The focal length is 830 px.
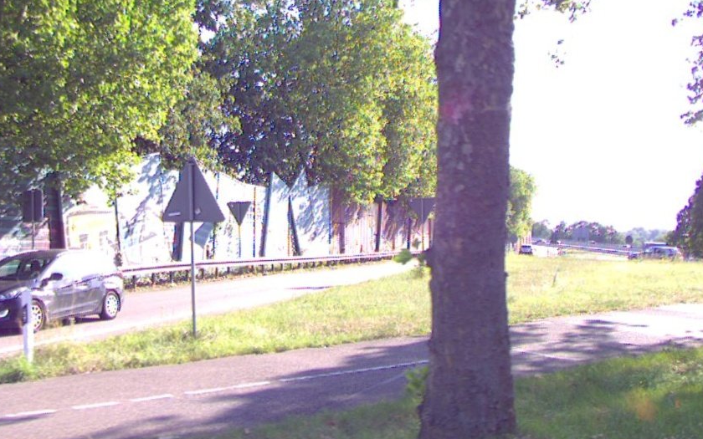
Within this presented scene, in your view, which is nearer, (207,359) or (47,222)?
(207,359)

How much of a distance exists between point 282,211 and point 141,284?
1688cm

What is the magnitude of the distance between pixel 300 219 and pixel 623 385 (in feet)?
123

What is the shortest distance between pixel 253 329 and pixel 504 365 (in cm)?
478

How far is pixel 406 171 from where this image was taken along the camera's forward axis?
197 feet

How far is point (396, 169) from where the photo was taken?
195 ft

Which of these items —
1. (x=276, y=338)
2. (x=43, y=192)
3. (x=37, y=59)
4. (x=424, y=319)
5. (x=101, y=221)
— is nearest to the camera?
(x=276, y=338)

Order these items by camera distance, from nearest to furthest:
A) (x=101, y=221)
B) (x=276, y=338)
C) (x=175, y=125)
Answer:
1. (x=276, y=338)
2. (x=101, y=221)
3. (x=175, y=125)

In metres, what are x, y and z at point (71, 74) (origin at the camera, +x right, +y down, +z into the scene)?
(-8.14, -4.08, 23.33)

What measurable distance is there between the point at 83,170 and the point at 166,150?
35.7 feet

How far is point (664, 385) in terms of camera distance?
8.72 meters

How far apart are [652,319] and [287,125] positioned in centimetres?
3100

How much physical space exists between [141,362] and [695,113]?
727 inches

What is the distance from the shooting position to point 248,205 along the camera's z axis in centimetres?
3923

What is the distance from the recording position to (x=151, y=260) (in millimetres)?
26969

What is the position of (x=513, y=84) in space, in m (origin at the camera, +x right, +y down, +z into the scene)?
(0.88, -0.73, 4.84)

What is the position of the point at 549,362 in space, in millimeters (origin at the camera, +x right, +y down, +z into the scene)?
(2561, 1820, 11426)

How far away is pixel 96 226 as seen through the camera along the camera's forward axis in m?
26.1

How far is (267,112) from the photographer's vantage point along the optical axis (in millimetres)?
45411

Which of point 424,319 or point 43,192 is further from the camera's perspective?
point 43,192

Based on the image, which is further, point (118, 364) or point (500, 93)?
point (118, 364)

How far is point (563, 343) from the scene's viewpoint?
13342 millimetres

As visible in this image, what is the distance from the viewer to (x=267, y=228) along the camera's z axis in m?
41.3
